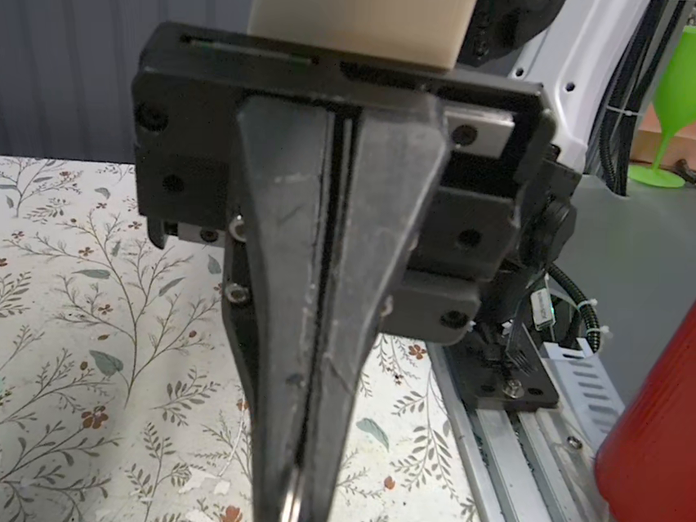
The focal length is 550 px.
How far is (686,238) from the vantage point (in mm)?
689

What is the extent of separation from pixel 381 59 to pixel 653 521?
0.32m

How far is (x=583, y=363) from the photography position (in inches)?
19.14

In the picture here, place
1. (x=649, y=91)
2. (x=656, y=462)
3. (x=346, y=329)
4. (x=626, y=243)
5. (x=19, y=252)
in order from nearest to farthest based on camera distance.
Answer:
1. (x=346, y=329)
2. (x=656, y=462)
3. (x=19, y=252)
4. (x=626, y=243)
5. (x=649, y=91)

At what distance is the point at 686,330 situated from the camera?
33.7 cm

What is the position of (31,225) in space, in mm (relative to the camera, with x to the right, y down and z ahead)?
(-322, -34, 510)

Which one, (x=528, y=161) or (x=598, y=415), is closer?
(x=528, y=161)

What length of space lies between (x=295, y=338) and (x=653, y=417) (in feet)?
1.02

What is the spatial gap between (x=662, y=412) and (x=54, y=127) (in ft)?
2.30

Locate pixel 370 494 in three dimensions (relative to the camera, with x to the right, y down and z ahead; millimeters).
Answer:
(11, 137, 349)

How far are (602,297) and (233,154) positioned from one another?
1.700 feet

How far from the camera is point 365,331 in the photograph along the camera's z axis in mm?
104

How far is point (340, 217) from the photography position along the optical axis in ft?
0.38

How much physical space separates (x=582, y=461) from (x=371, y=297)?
352 millimetres

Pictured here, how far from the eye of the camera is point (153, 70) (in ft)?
0.39

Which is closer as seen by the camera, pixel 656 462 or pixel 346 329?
pixel 346 329

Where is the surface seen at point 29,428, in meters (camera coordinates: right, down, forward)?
(-0.213, 0.105, 0.331)

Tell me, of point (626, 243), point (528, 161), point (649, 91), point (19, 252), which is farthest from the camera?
point (649, 91)

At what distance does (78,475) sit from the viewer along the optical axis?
1.028ft

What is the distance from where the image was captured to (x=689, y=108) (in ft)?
2.55

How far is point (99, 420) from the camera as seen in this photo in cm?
34.7
